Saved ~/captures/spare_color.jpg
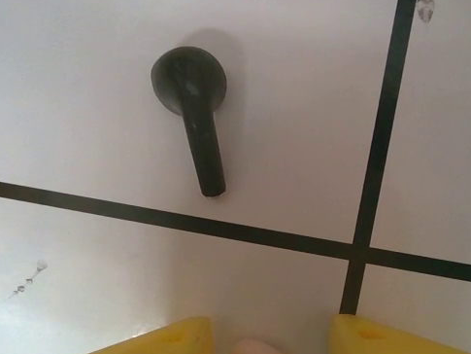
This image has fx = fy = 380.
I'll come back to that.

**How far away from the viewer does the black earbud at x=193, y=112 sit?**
3.3 inches

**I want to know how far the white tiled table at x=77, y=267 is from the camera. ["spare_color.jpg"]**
4.0 inches

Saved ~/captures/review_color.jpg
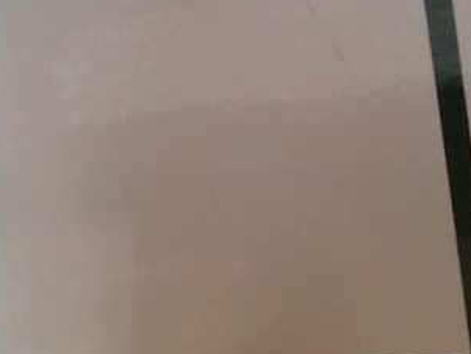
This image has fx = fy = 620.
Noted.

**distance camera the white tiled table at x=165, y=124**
3.9 inches

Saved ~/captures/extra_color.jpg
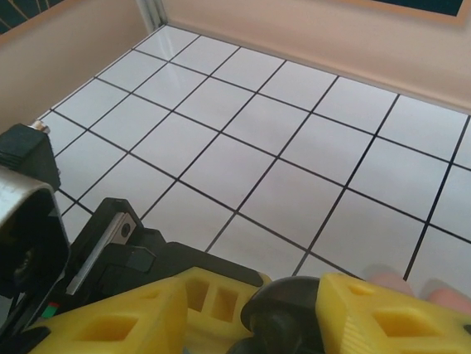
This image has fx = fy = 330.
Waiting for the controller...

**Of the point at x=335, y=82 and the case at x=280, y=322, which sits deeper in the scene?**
the point at x=335, y=82

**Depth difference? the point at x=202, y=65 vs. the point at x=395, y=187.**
7.9 inches

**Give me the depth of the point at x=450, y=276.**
13.0 inches

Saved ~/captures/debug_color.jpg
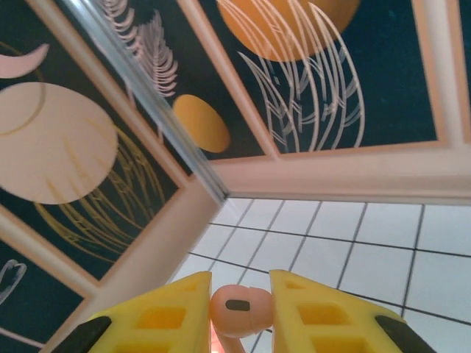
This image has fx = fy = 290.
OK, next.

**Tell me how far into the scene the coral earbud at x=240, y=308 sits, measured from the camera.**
3.4 inches

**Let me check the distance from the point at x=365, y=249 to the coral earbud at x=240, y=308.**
19.3 inches

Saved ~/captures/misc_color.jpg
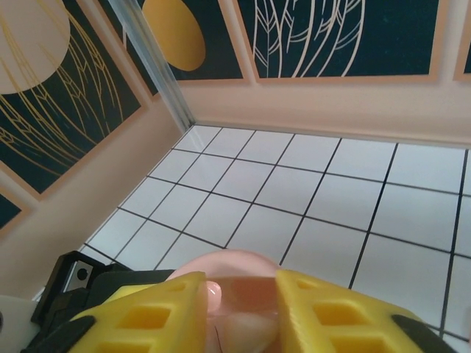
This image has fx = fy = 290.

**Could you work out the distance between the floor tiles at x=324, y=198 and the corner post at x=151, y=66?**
21.1 inches

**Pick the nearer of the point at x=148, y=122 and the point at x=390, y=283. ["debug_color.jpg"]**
the point at x=390, y=283

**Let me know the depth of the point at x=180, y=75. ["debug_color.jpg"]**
26.1 inches

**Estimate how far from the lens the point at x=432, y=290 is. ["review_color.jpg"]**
3.6 inches

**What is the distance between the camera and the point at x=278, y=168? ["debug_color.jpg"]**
28.2 inches

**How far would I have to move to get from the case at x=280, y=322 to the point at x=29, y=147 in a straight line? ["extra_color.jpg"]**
3.2 inches

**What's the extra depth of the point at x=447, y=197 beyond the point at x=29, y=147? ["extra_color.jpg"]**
11.9 inches

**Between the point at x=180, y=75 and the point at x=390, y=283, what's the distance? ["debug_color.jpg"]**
22.9 inches

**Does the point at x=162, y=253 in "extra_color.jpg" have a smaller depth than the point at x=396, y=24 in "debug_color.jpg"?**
yes

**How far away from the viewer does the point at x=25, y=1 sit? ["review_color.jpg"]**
4.1 inches

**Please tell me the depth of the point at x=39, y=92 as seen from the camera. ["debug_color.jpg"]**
23.2 inches

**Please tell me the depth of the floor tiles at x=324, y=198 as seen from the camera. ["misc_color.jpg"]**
19.2 inches

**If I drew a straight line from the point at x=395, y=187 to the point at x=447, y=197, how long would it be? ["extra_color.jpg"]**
2.3 inches

